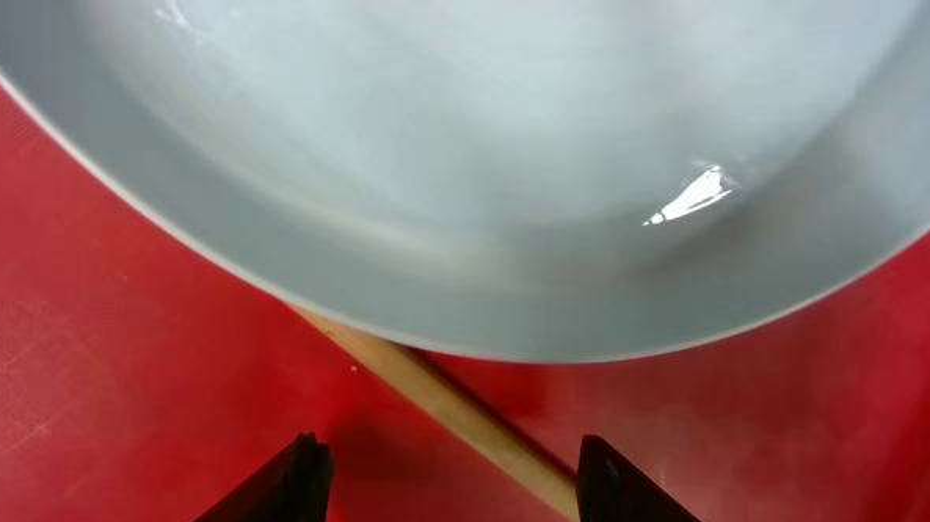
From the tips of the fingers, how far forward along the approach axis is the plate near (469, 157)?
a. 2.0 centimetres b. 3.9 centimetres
a. 2.0 centimetres
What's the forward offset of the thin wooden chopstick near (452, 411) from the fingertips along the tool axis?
1.2 centimetres.
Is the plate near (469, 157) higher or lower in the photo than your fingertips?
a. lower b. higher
b. higher
